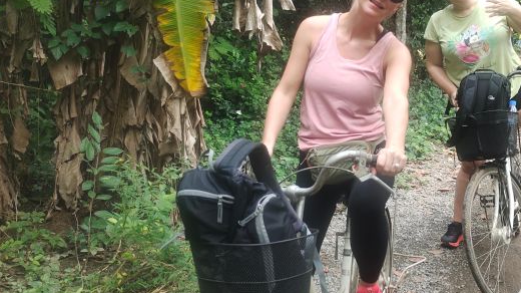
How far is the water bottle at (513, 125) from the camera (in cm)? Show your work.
Endpoints: (513, 100), (514, 155)
Physical size ~ 36.0 cm
Apparent size = sqrt((514 - 513)**2 + (155 - 100)**2) = 55 px
Focal length ~ 590 px
Depth = focal length * physical size / apparent size = 590 * 36.0 / 55 = 386.2 cm
